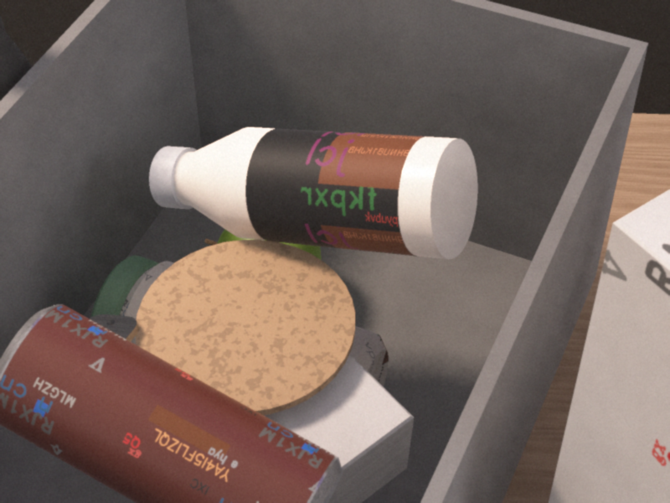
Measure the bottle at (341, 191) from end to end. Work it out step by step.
Actual size ≈ 15.9 cm
Opposite edges: (149, 180), (476, 200)
Apparent size = √((476 − 149)² + (200 − 180)²) = 328 px
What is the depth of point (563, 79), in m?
0.639
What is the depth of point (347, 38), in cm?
68.1
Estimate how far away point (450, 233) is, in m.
0.558
